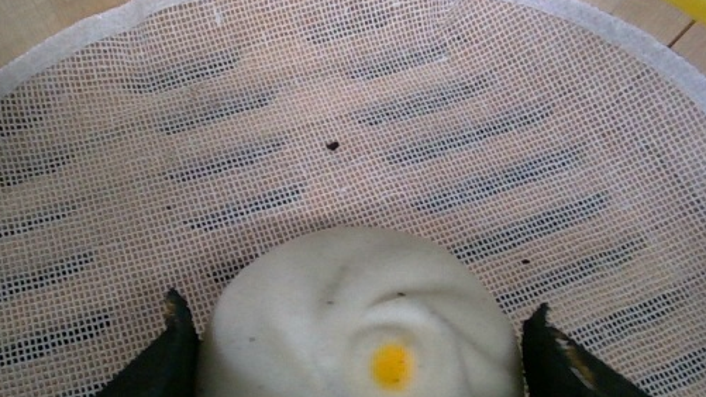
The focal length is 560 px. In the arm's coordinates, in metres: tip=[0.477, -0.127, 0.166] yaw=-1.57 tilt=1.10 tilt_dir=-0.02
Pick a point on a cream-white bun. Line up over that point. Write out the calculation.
Cream-white bun: pixel (355, 387)
Where the gripper would land: (354, 335)
Offset right in the picture ~ -0.003 m
Offset up in the picture ~ -0.015 m
Picture right, in the arm's axes = (cos(yaw), sin(yaw)) = (cos(-1.57), sin(-1.57)) = (0.001, -1.000)
Picture up, in the arm's axes = (-sin(yaw), cos(yaw)) = (1.000, 0.001)
Move = offset right * picture right + offset up * picture up = -0.003 * (0.001, -1.000) + (-0.015) * (1.000, 0.001) = (-0.015, 0.003) m
Goal = tip + move = (0.477, -0.127) + (-0.015, 0.003) = (0.462, -0.124) m
Distance to move = sqrt((-0.015)**2 + 0.003**2) = 0.015 m
Already lined up (within 0.02 m)? 0.015 < 0.02, so yes
